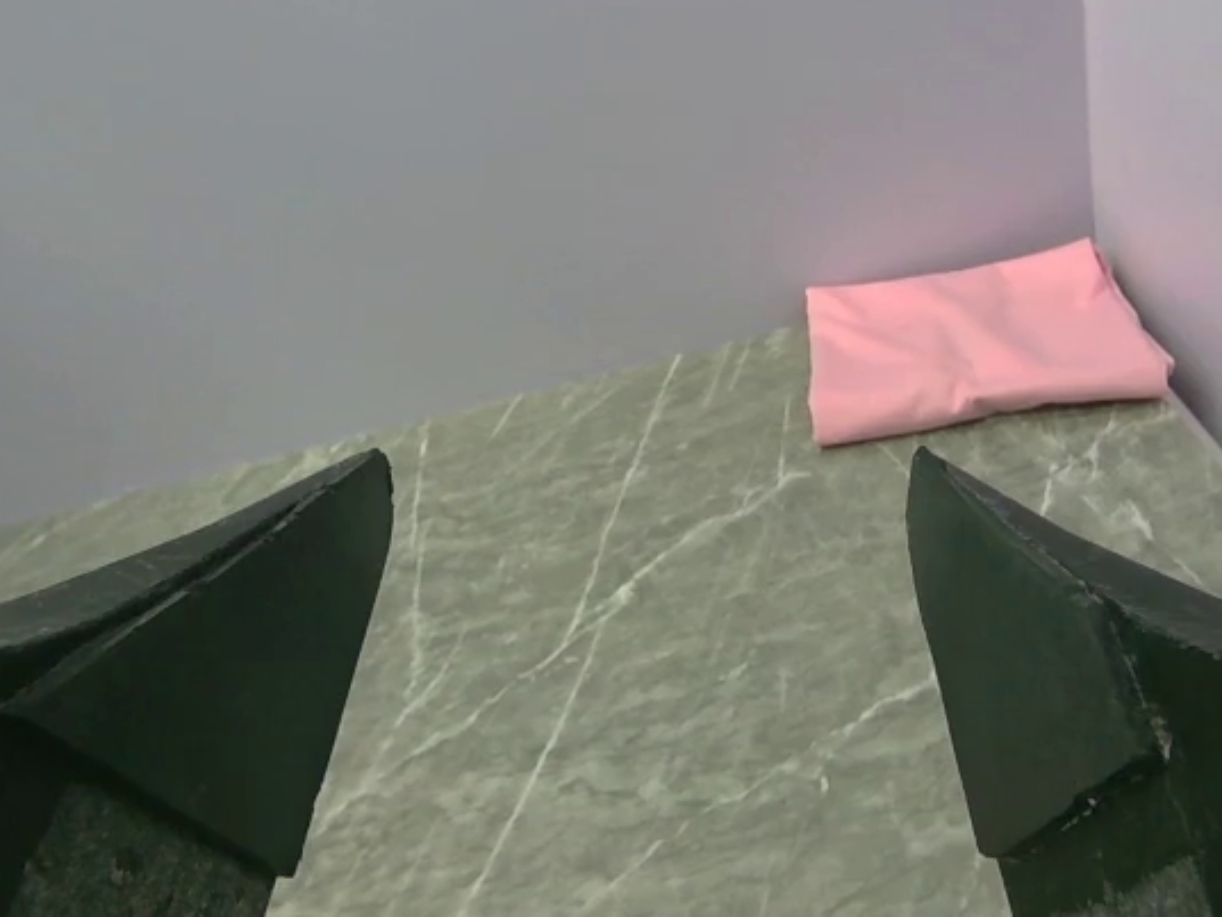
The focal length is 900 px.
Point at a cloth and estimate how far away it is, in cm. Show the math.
Pixel: (918, 353)
Opposite edges: (813, 364), (1137, 316)
Size in pixels = sqrt((1137 - 813)^2 + (364 - 316)^2) = 328 px
Physical size: about 23.1 cm
Distance from the camera = focal length * physical size / size in pixels = 900 * 23.1 / 328 = 63.4 cm
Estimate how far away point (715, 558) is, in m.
0.58
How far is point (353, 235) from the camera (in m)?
0.73
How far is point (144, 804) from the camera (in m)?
0.08
